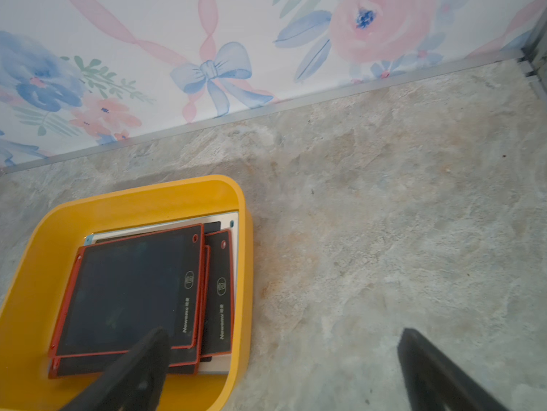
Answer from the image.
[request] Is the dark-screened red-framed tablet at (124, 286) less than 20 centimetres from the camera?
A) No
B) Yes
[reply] A
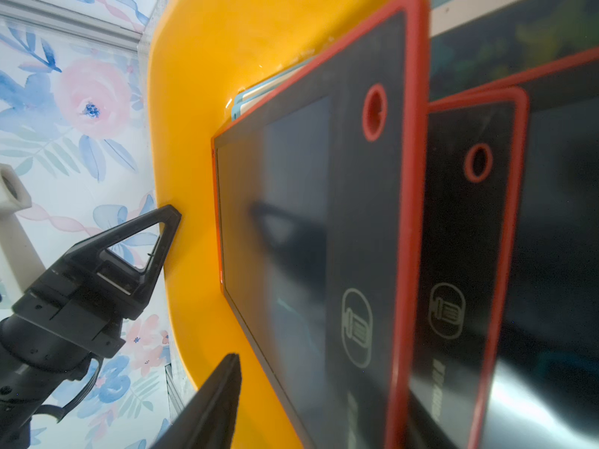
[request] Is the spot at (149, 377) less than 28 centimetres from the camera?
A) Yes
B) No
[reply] B
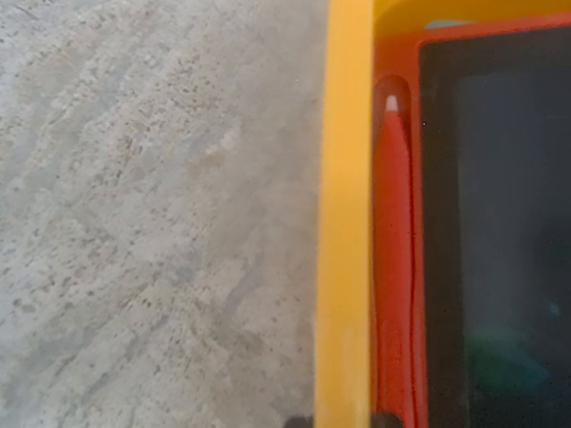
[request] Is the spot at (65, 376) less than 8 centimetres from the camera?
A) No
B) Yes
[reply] A
